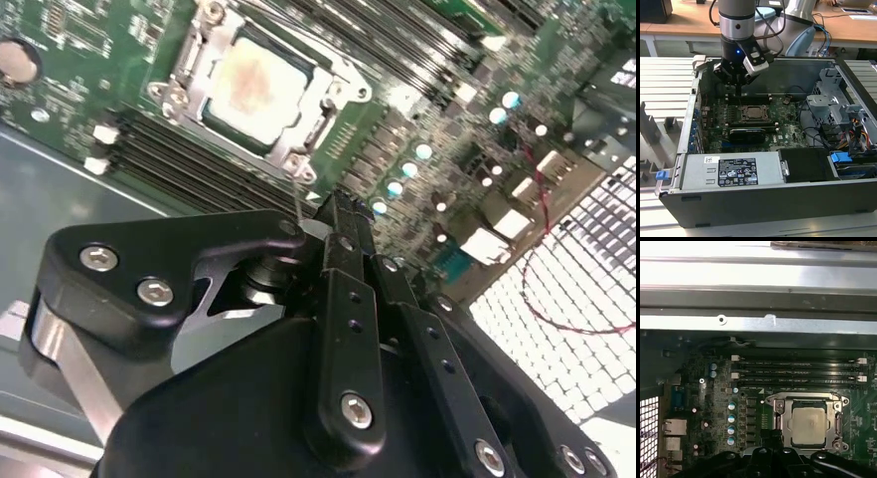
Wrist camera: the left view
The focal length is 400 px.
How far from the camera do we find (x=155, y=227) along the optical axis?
84 millimetres

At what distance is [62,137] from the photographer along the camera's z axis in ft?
0.734

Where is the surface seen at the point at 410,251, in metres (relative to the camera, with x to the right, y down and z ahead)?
(0.062, 0.009, 0.258)

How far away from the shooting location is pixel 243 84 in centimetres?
19.8

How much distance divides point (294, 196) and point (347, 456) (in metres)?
0.190

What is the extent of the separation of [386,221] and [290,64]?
108mm

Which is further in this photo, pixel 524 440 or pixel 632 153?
pixel 632 153

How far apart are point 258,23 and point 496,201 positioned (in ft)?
0.516

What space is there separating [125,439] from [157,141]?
0.200m

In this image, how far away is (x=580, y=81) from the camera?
0.656 feet

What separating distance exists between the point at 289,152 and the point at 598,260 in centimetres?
15.9

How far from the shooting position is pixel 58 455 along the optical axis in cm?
12.5

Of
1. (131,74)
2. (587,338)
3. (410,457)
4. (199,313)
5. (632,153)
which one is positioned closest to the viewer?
(410,457)

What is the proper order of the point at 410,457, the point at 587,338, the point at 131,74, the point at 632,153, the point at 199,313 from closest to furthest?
the point at 410,457, the point at 199,313, the point at 587,338, the point at 632,153, the point at 131,74

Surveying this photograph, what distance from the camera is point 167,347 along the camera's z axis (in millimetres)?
70

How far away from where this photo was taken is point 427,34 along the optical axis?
0.620ft

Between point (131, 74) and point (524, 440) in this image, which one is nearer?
point (524, 440)

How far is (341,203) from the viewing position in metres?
0.151

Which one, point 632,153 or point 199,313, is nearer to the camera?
point 199,313

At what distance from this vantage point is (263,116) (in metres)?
0.207

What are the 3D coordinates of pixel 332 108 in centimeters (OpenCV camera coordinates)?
(0.9, -6.8, 20.8)

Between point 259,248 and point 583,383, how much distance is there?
0.470 feet

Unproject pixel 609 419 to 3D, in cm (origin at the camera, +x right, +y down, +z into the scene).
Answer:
(10.5, 6.5, 14.0)
